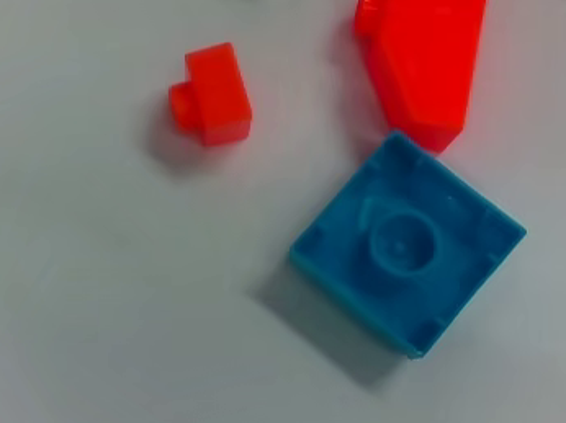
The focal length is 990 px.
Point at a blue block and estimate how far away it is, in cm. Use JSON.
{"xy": [403, 249], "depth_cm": 19.0}
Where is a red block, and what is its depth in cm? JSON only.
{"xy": [417, 28], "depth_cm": 19.4}
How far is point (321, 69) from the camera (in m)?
0.207
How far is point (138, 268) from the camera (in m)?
0.200
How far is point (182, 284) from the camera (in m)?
0.199
